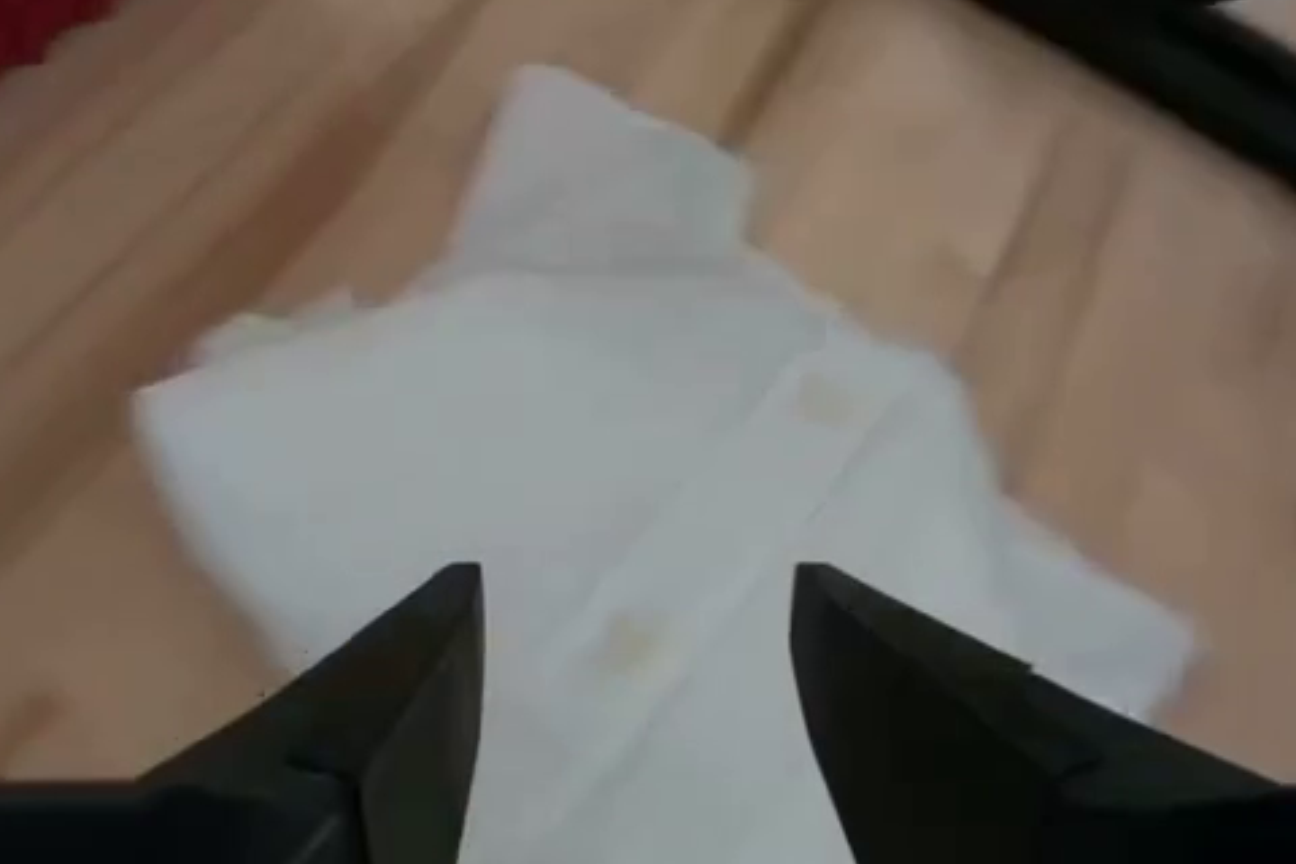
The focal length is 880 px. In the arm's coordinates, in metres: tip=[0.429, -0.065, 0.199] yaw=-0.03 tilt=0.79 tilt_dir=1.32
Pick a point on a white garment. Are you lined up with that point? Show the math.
White garment: pixel (611, 422)
Where the gripper would land if lowered straight down: (476, 754)
Offset right in the image ≈ 0.032 m
Offset up in the image ≈ 0.096 m
Image right, in the arm's axes = (cos(yaw), sin(yaw)) = (cos(-0.03), sin(-0.03)) = (1.000, -0.030)
Image up, in the arm's axes = (-sin(yaw), cos(yaw)) = (0.030, 1.000)
Move = offset right × image right + offset up × image up = 0.032 × (1.000, -0.030) + 0.096 × (0.030, 1.000) = (0.035, 0.095) m
New position = tip + move = (0.429, -0.065) + (0.035, 0.095) = (0.464, 0.030) m
Length of the move = √(0.035² + 0.095²) = 0.101 m
Lined up (within 0.02 m)? 0.101 ≥ 0.02, so no
